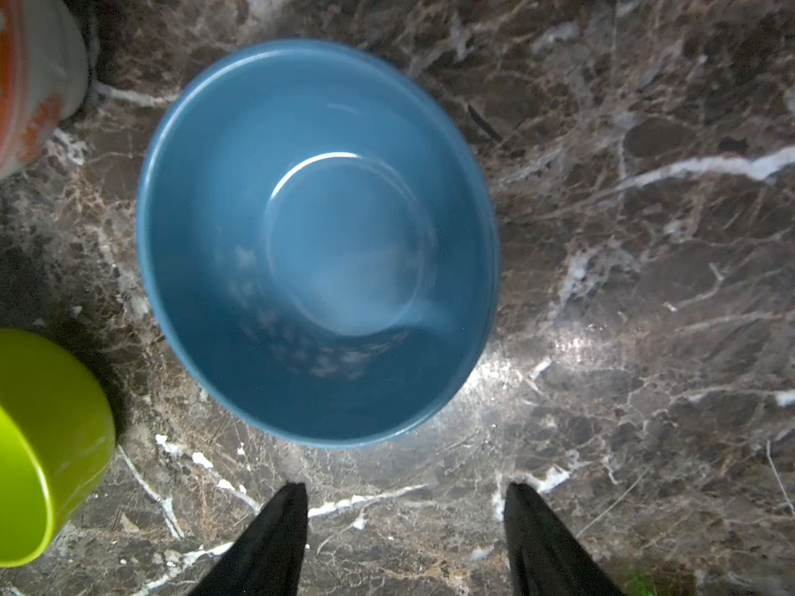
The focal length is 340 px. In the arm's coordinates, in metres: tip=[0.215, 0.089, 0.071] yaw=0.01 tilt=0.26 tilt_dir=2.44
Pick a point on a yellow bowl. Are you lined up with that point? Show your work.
Yellow bowl: at (20, 410)
Where the gripper would land: (430, 380)
Error right in the picture ≈ -0.163 m
Error up in the picture ≈ -0.002 m
Picture right, in the arm's axes = (cos(yaw), sin(yaw)) = (cos(0.01), sin(0.01)) = (1.000, 0.010)
Picture up, in the arm's axes = (-sin(yaw), cos(yaw)) = (-0.010, 1.000)
Move = error right × picture right + error up × picture up = -0.163 × (1.000, 0.010) + (-0.002) × (-0.010, 1.000) = (-0.163, -0.004) m
New position = tip + move = (0.215, 0.089) + (-0.163, -0.004) = (0.052, 0.085) m
Length of the move = √((-0.163)² + (-0.004)²) = 0.163 m
Lined up (within 0.02 m)? 0.163 ≥ 0.02, so no
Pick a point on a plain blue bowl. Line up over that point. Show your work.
Plain blue bowl: at (318, 239)
Where the gripper would land: (430, 380)
Error right in the picture ≈ -0.048 m
Error up in the picture ≈ 0.060 m
Picture right, in the arm's axes = (cos(yaw), sin(yaw)) = (cos(0.01), sin(0.01)) = (1.000, 0.010)
Picture up, in the arm's axes = (-sin(yaw), cos(yaw)) = (-0.010, 1.000)
Move = error right × picture right + error up × picture up = -0.048 × (1.000, 0.010) + 0.060 × (-0.010, 1.000) = (-0.049, 0.060) m
New position = tip + move = (0.215, 0.089) + (-0.049, 0.060) = (0.166, 0.149) m
Length of the move = √((-0.049)² + 0.060²) = 0.077 m
Lined up before moving (within 0.02 m)? 0.077 ≥ 0.02, so no
